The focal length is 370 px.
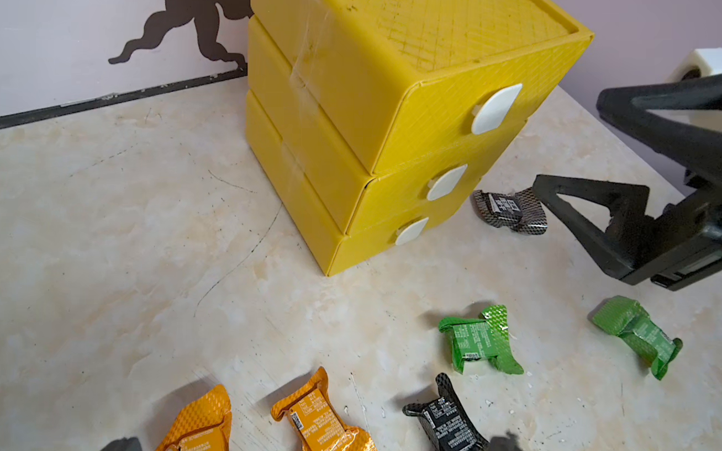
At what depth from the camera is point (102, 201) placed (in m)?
0.357

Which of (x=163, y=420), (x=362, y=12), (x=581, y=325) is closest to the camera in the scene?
(x=362, y=12)

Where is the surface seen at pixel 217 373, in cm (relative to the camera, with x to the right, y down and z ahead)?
(-12.7, 12.3, 30.4)

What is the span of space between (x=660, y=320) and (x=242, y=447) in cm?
49.8

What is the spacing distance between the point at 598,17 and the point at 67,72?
0.856 metres

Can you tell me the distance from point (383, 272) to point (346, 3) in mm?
249

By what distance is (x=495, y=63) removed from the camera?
9.95 inches

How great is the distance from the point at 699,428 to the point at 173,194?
1.959 feet

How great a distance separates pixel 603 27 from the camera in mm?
753

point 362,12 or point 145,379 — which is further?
point 145,379

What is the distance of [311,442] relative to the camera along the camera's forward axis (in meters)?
0.284

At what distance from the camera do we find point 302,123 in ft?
1.012

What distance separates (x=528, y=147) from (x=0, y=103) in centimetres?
70.6

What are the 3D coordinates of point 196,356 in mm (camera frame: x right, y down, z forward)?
(-147, 110, 306)

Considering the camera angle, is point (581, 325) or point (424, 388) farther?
point (581, 325)

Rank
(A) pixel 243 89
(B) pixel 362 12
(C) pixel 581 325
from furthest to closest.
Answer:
(A) pixel 243 89 > (C) pixel 581 325 > (B) pixel 362 12

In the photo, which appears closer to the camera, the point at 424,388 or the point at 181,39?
the point at 424,388

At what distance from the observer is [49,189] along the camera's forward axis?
346mm

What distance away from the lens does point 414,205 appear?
36.0 centimetres

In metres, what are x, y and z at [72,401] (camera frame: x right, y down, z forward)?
(-0.232, 0.133, 0.258)

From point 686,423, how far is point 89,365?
58.3 cm

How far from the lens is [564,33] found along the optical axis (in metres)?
0.308

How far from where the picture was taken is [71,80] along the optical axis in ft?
1.377
